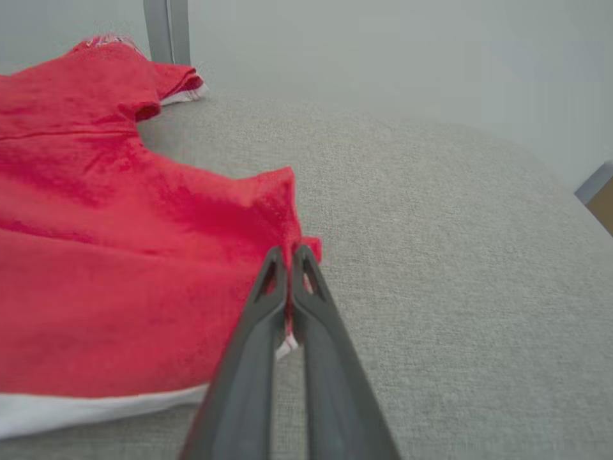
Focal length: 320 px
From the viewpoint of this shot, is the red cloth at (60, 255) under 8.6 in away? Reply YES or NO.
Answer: YES.
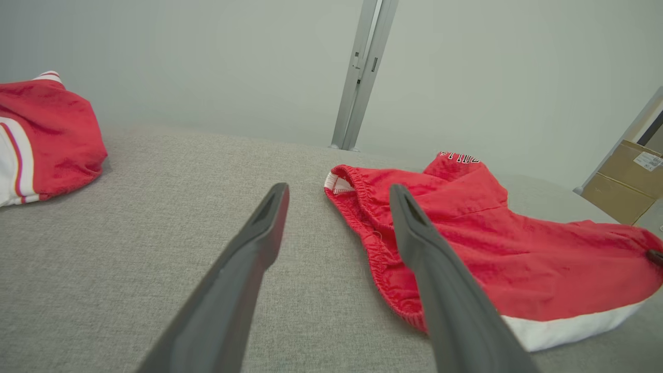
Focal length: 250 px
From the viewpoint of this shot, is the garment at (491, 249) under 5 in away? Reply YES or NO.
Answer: NO.
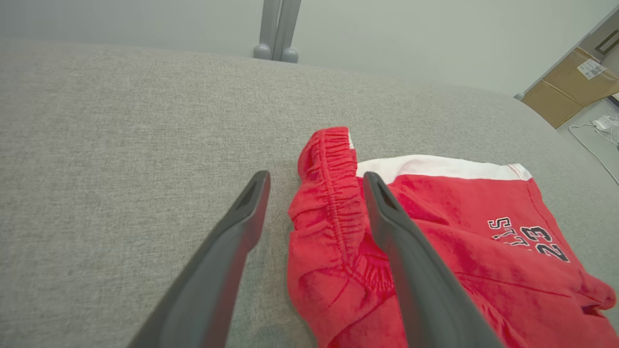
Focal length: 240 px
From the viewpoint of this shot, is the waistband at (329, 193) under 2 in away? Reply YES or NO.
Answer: NO.
